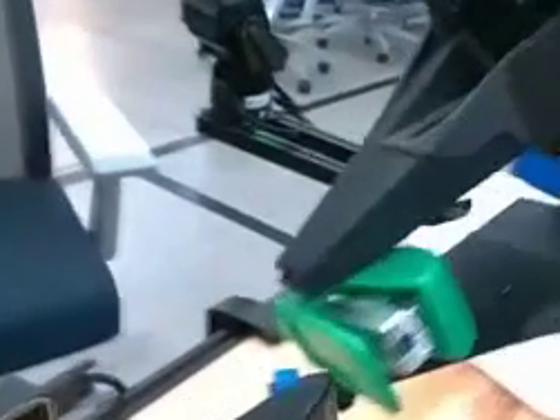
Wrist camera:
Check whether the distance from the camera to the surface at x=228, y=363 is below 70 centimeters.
yep
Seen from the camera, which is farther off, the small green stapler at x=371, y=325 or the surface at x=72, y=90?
the surface at x=72, y=90
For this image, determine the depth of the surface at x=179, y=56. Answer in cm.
roughly 375.8 centimeters
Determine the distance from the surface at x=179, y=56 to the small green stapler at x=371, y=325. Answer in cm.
roughly 374.6 centimeters
